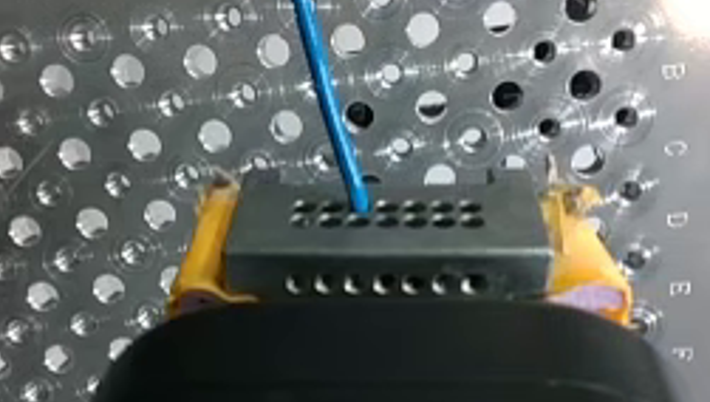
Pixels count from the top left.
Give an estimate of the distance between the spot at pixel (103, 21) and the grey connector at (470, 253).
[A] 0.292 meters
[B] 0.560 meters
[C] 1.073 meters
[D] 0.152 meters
D
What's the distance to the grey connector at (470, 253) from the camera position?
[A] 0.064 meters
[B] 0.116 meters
B
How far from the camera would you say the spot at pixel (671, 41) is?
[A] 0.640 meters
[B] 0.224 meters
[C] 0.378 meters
B
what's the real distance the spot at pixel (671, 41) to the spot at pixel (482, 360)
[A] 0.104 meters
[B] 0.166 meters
B
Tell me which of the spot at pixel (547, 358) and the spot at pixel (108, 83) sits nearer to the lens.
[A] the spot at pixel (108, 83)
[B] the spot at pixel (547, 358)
B
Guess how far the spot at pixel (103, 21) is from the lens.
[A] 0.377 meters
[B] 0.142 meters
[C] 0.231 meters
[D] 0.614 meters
C
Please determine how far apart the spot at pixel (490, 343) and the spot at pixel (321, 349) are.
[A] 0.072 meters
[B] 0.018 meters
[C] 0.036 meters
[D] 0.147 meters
B
